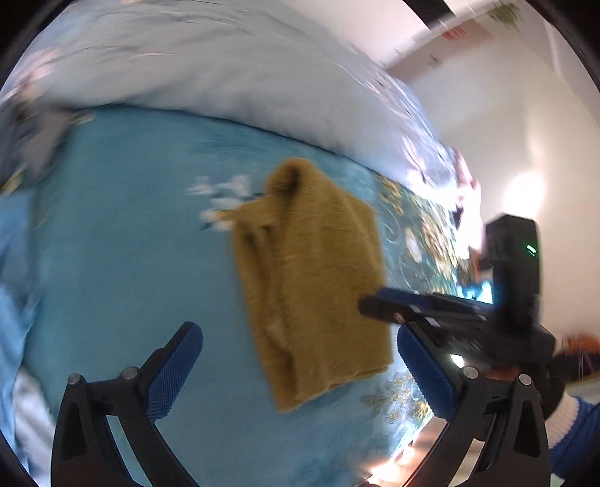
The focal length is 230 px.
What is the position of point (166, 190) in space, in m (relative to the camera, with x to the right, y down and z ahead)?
(-0.150, -0.076, 0.224)

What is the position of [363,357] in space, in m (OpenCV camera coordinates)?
(0.086, 0.134, 0.272)

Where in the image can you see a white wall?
(525,124)

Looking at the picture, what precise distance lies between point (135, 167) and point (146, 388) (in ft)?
0.832

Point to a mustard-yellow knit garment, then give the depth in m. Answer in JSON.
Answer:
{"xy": [311, 277], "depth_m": 0.257}

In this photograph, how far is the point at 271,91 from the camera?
29.7cm

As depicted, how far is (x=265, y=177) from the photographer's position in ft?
1.003

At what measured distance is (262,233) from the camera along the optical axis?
253 millimetres

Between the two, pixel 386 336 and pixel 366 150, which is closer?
pixel 386 336

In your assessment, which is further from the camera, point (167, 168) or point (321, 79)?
point (321, 79)

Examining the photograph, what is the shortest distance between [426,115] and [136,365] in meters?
1.495

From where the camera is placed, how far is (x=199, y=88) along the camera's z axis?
0.765 ft

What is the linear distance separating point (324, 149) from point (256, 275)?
28.1cm

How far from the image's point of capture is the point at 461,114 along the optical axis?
124.8 cm

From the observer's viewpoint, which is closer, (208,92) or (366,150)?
(208,92)

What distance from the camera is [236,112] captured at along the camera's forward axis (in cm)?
28.4

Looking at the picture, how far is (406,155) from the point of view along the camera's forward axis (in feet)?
1.707

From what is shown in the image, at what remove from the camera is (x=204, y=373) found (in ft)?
0.650

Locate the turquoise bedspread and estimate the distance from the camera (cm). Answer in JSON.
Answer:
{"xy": [124, 232], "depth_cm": 18.7}
